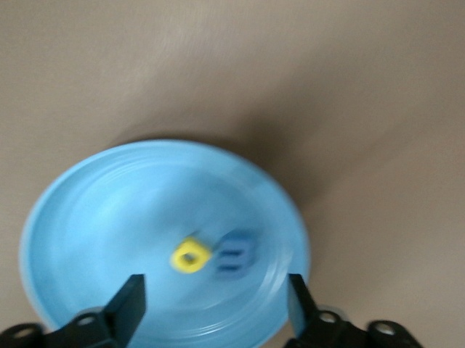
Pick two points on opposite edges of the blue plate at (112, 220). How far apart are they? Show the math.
Actual size: about 19.2 cm
Edges: (22, 243), (308, 243)
Size in the image = 308 - 22 = 286 px
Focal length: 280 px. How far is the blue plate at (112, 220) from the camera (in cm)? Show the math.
Depth = focal length * actual size / size in the image = 280 * 19.2 / 286 = 18.8 cm
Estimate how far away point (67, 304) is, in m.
0.21
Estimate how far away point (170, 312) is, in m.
0.23
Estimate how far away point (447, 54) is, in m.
0.19
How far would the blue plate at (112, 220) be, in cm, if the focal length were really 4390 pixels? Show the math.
Depth = focal length * actual size / size in the image = 4390 * 19.2 / 286 = 294.7 cm
